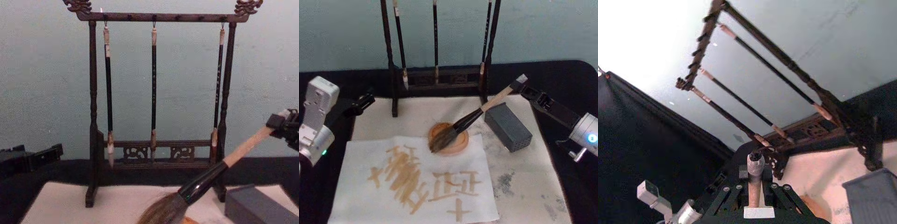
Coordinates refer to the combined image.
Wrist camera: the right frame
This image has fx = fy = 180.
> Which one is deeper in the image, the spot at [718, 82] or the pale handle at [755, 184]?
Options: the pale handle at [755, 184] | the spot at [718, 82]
the spot at [718, 82]
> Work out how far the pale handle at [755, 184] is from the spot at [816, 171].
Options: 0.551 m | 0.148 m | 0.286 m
0.286 m
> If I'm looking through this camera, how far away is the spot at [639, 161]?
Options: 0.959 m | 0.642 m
0.959 m
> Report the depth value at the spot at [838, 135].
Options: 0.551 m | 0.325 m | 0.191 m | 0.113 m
0.325 m
